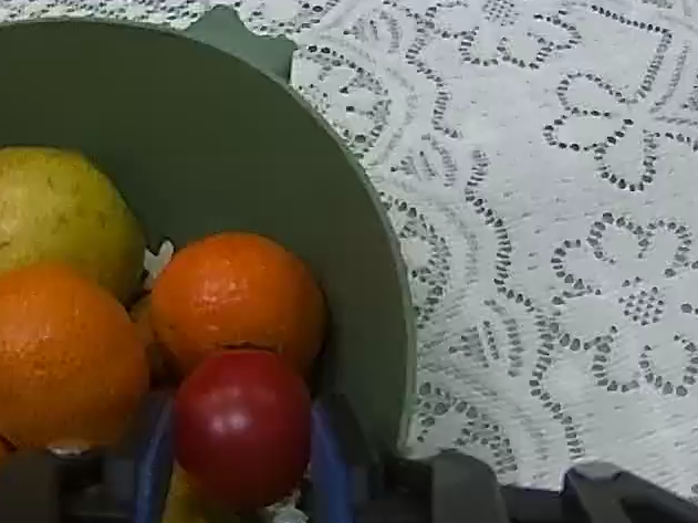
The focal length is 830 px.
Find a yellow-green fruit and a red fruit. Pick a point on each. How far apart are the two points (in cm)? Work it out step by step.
Yellow-green fruit: pixel (9, 209), depth: about 21.5 cm
Red fruit: pixel (242, 414), depth: about 14.2 cm
Gap in the image plane: about 7.2 cm
Depth gap = 21.5 - 14.2 = 7.3 cm
Distance = sqrt(gap in the image plane^2 + depth gap^2) = sqrt(7.2^2 + 7.3^2) = 10.3 cm
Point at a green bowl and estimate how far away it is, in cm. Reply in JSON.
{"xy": [199, 125], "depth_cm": 22.4}
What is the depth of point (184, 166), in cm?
23.4
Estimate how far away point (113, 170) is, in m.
0.24
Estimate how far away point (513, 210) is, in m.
0.27
